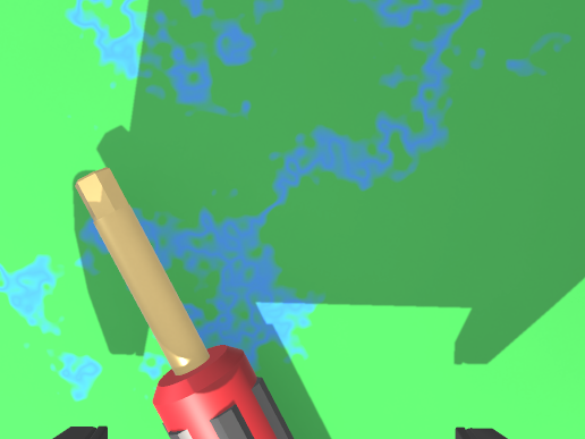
**Question:** What's the as-the-crow-flies distance from the spot at [157, 424] to the screwdriver near [202, 385] in inches? Leave out the unit.
**Answer:** 1.4

**Question:** please estimate depth for the screwdriver near [202, 385]
Answer in inches. Leave out the unit.
**Answer:** 5.4

**Question:** The spot at [157, 424] — depth in inches? Leave out the unit.
**Answer:** 6.4

**Question:** distance the spot at [120, 388] and the spot at [461, 161]
Answer in inches. Leave out the unit.
**Answer:** 4.2

